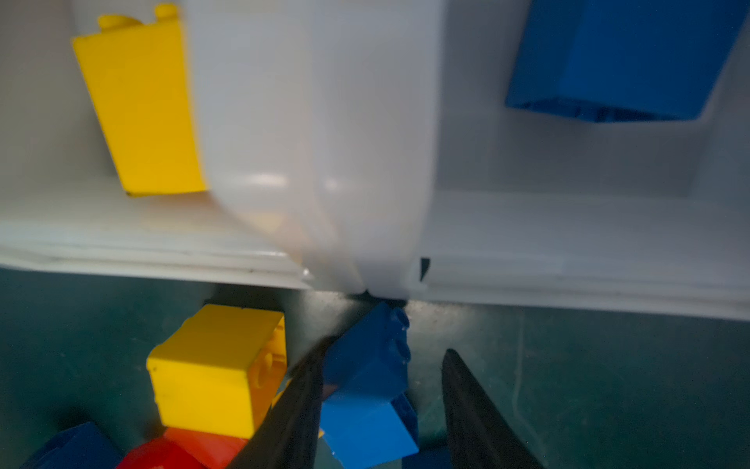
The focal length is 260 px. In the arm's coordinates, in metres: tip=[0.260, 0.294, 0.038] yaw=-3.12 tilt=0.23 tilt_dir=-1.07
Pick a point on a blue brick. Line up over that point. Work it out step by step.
Blue brick: at (613, 61)
Going straight down, the gripper lands at: (373, 362)
Gap right in the picture: about 0.055 m
Gap up in the picture: about 0.090 m
Picture right, in the arm's axes = (cos(yaw), sin(yaw)) = (cos(-3.12), sin(-3.12)) = (-1.000, -0.022)
Picture up, in the arm's axes = (-sin(yaw), cos(yaw)) = (0.022, -1.000)
Move = gap right * picture right + gap up * picture up = 0.055 * (-1.000, -0.022) + 0.090 * (0.022, -1.000) = (-0.053, -0.091) m
New position = tip + move = (0.260, 0.294) + (-0.053, -0.091) = (0.207, 0.203) m
Length of the move = sqrt((-0.053)^2 + (-0.091)^2) = 0.105 m
Already lined up (within 0.02 m)? 0.105 >= 0.02, so no
